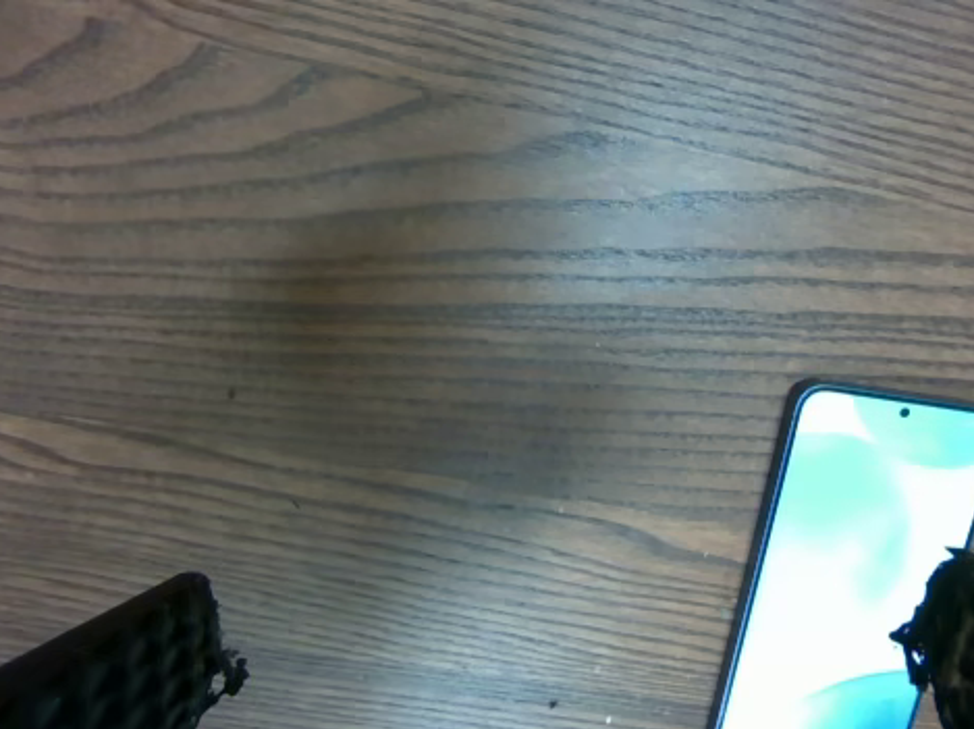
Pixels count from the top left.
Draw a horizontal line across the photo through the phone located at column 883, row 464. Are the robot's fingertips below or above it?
below
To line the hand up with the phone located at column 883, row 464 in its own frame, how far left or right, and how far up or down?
4.4 in right / 2.2 in down
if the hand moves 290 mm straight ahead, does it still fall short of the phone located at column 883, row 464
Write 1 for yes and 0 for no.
0
